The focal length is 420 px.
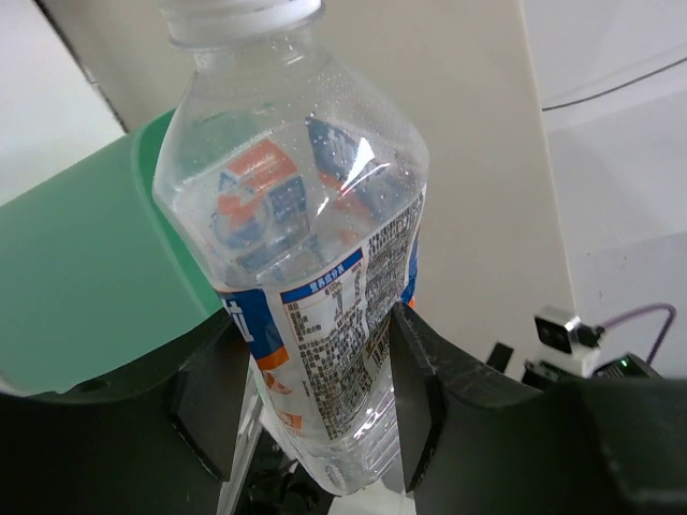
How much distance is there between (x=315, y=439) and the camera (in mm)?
125

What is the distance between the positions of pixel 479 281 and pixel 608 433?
72.9 centimetres

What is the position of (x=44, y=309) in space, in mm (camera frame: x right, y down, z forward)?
(-225, 37, 322)

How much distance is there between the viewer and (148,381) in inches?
3.02

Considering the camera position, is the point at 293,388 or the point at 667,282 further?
the point at 667,282

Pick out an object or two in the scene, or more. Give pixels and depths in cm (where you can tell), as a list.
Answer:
- clear bottle (306, 204)
- bin (75, 268): 29.2 cm

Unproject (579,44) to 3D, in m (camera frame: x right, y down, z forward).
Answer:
(0.447, -0.398, 0.764)

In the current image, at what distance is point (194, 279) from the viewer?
0.27m

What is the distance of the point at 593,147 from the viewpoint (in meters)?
0.77

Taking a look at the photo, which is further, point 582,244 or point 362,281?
point 582,244

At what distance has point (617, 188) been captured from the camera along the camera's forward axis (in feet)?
2.51

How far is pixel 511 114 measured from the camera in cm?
57.7

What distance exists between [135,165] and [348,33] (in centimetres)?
41.9

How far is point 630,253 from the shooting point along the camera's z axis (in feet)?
2.57

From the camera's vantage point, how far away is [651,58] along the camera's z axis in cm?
74.8

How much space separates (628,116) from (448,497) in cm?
89.8

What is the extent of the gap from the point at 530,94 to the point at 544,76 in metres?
0.30

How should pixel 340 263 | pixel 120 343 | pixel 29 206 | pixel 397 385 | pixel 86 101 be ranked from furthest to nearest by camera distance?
pixel 86 101 > pixel 120 343 > pixel 29 206 > pixel 397 385 > pixel 340 263
